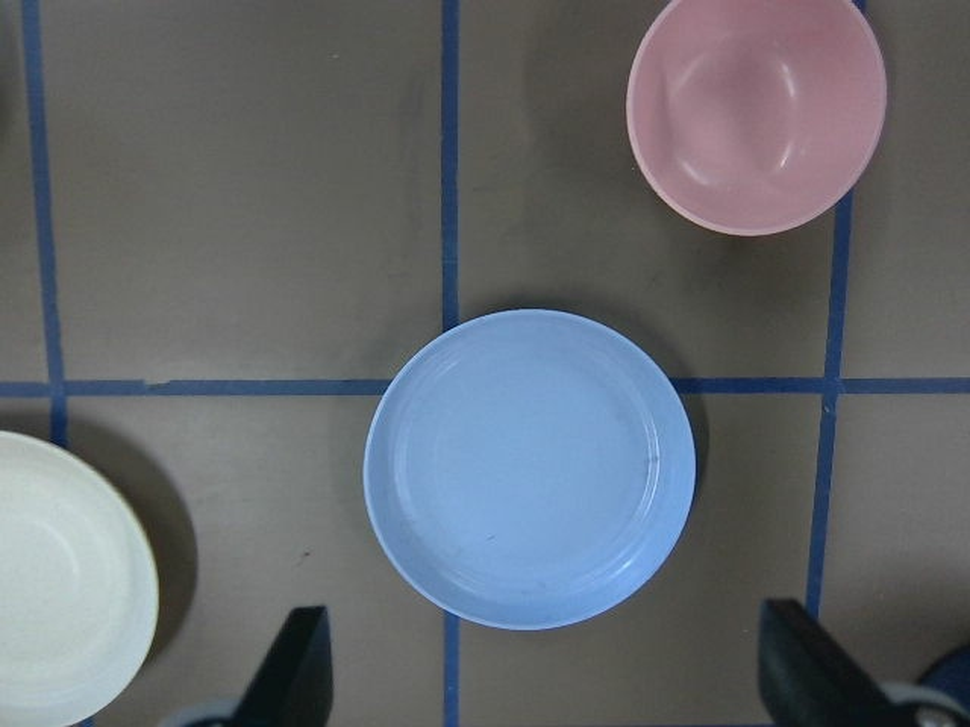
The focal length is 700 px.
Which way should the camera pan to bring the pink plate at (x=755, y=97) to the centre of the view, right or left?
right
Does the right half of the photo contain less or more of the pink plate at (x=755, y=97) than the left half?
more
